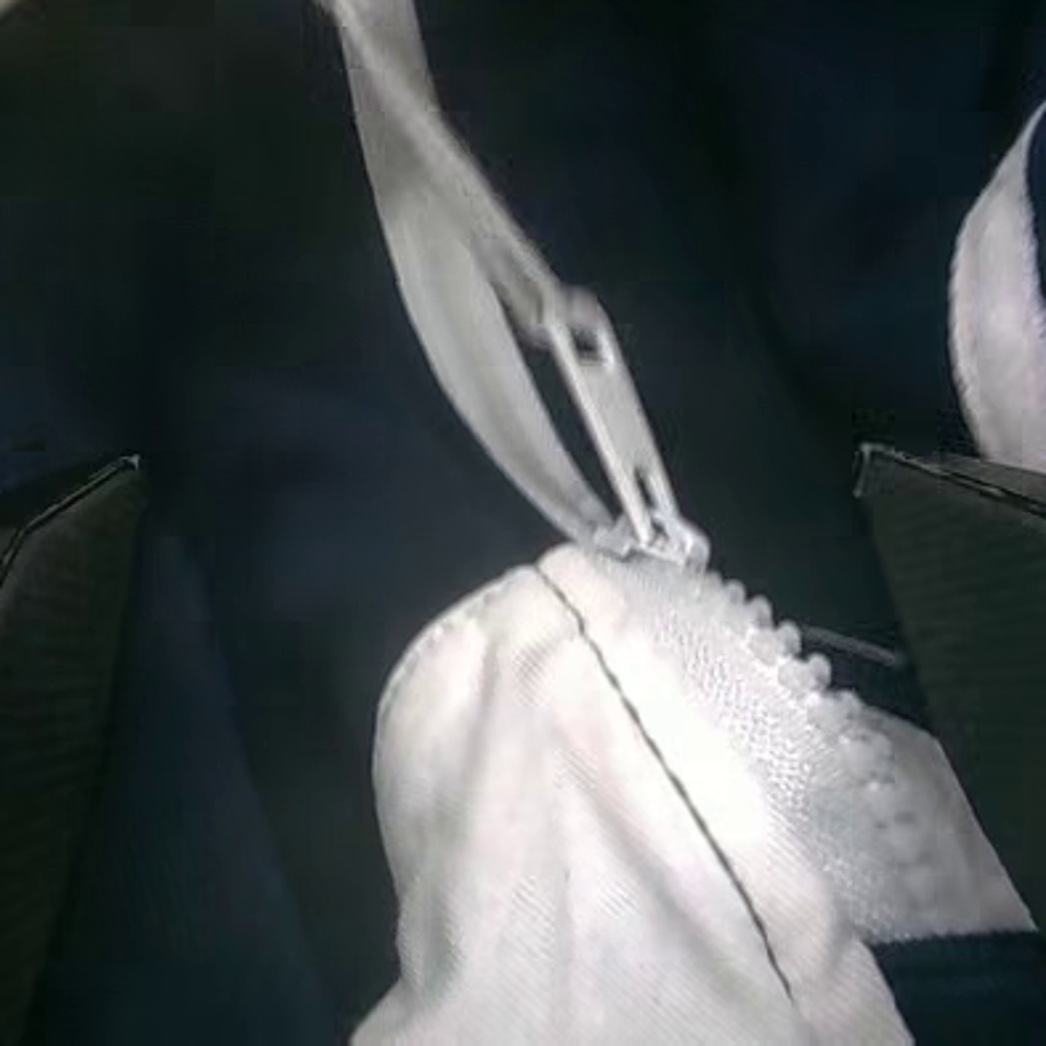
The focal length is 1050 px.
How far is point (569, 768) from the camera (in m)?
0.08
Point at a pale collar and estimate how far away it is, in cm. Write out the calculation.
Position in the image: (598, 834)
Edge pixels: (378, 796), (965, 796)
Size in the image = 965 − 378 = 587 px
Actual size ≈ 4.7 cm
Distance from the camera = focal length × actual size / size in the image = 1050 × 4.7 / 587 = 8.4 cm
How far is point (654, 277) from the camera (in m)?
0.11
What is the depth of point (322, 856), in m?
0.09
